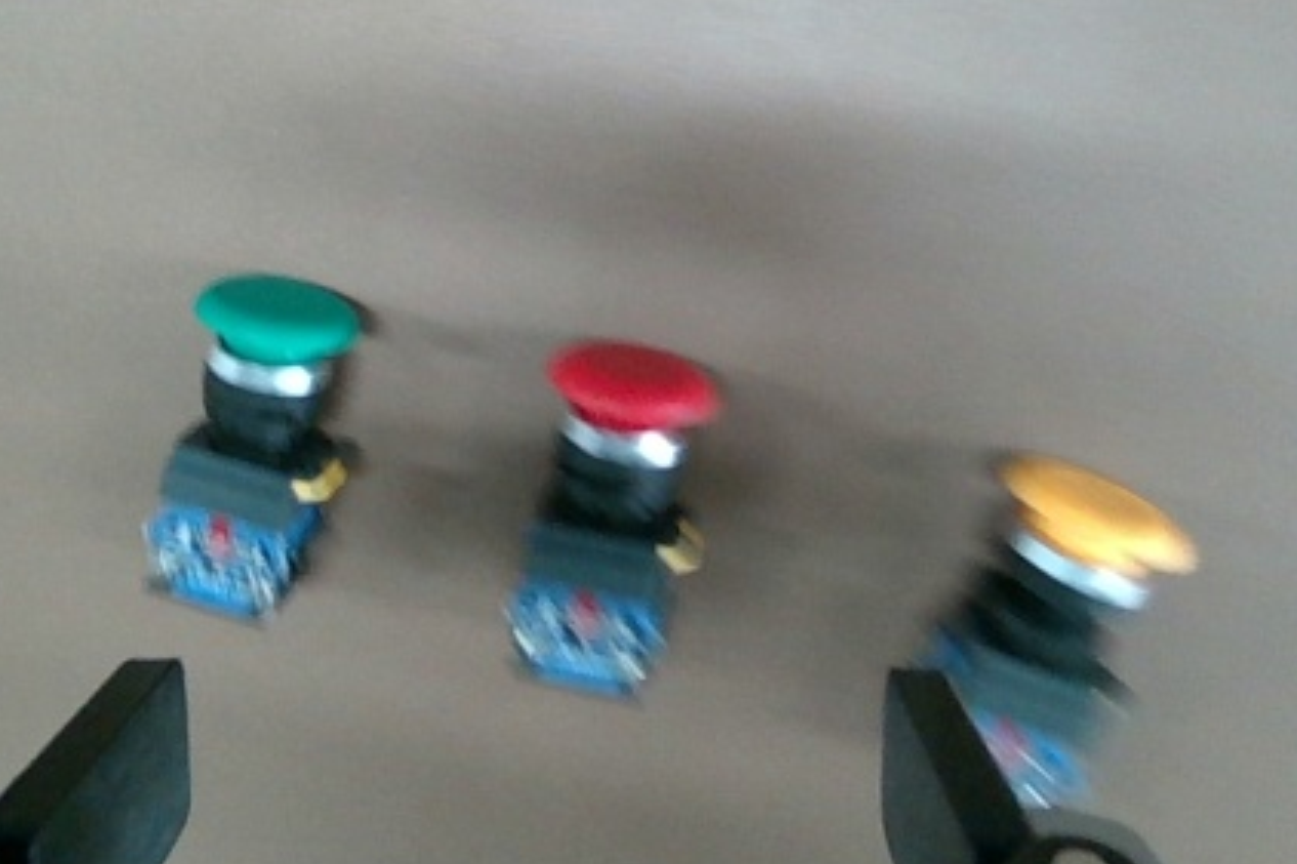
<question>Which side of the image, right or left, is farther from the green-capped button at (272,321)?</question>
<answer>right</answer>
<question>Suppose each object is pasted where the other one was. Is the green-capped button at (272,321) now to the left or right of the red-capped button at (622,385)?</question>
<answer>right</answer>
